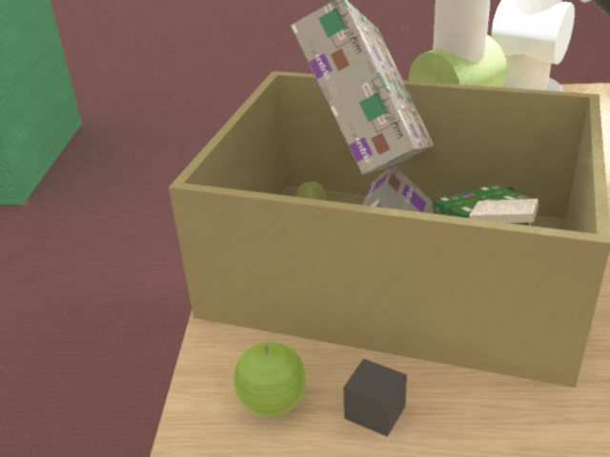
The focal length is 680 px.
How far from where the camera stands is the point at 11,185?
2129 millimetres

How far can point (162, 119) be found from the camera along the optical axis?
2.64m

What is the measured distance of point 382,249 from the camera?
2.062 ft

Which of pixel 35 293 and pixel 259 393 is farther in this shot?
pixel 35 293

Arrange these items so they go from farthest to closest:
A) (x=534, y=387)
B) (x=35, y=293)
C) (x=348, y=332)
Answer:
(x=35, y=293) → (x=348, y=332) → (x=534, y=387)

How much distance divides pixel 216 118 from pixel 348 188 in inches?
69.25

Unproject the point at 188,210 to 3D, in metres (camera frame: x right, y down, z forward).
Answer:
(-0.115, -0.017, 0.674)

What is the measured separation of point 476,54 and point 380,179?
293 mm

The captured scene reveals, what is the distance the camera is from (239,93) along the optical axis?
280.9 centimetres

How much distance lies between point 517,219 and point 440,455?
236 millimetres

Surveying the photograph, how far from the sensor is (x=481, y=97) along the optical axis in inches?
32.30

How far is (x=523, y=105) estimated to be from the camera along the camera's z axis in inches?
31.90

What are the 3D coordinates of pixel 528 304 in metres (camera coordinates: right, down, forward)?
(0.200, 0.068, 0.613)

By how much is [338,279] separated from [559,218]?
1.205 feet

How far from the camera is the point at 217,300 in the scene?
2.406 ft

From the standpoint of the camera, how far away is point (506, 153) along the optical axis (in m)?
0.85

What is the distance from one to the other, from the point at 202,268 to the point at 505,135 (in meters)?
0.41

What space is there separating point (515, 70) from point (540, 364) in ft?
2.00

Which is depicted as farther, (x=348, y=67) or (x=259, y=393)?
(x=348, y=67)

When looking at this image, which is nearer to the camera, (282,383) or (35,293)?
(282,383)

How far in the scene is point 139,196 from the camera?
2.18 metres

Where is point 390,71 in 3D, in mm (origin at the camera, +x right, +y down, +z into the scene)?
(94, -173, 756)

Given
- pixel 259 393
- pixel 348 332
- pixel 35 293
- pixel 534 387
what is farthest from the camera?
pixel 35 293
